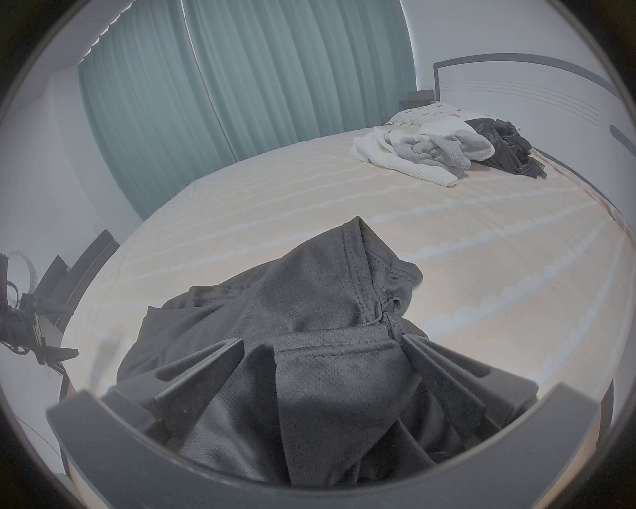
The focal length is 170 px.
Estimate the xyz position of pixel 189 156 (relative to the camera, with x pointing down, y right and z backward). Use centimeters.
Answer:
(-94.6, -123.3, -127.0)

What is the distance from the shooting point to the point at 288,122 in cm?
119.8

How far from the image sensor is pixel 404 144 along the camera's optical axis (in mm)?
304

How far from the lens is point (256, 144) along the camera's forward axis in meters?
1.297

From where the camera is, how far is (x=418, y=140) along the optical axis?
0.298 metres

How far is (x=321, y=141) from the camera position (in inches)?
33.81

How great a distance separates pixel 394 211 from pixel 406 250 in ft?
0.258

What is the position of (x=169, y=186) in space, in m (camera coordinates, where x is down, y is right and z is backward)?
(-0.744, -1.616, -1.439)

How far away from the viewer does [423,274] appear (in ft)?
0.491

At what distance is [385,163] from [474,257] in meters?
0.280

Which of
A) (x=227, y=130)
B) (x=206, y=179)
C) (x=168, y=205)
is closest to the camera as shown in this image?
(x=168, y=205)

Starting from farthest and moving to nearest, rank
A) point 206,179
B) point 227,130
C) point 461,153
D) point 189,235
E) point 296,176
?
point 227,130 > point 206,179 > point 296,176 > point 189,235 > point 461,153

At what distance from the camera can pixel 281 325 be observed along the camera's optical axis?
11.4 cm

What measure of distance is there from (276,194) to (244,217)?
0.093m

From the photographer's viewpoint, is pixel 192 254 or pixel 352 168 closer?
pixel 192 254

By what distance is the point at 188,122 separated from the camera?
3.455ft

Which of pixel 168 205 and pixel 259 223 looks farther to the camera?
pixel 168 205

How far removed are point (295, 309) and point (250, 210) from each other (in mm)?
289

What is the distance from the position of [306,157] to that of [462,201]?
548 mm

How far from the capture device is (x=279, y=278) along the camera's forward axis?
13.6 cm

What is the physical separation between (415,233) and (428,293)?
8.3 cm

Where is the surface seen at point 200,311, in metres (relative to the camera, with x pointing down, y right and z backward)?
(0.052, -0.108, -0.136)
